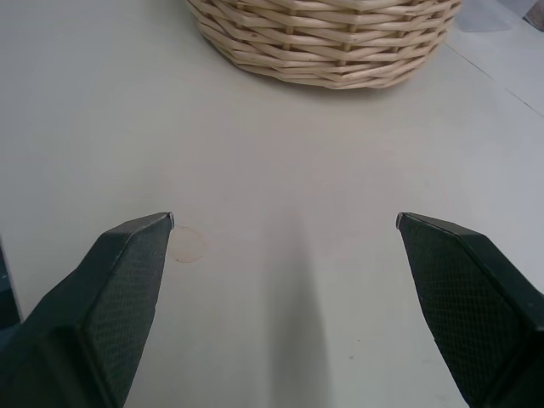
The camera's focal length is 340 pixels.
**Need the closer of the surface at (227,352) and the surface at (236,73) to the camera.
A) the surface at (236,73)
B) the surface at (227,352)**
B

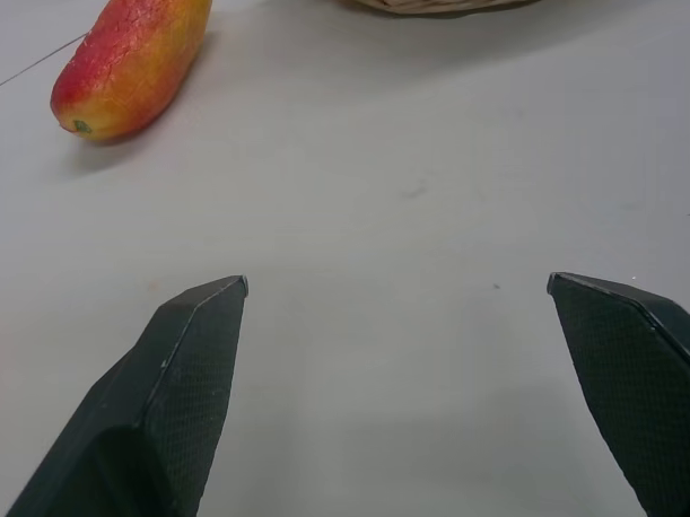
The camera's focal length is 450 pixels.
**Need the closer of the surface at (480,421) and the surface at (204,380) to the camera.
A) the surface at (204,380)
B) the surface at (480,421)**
A

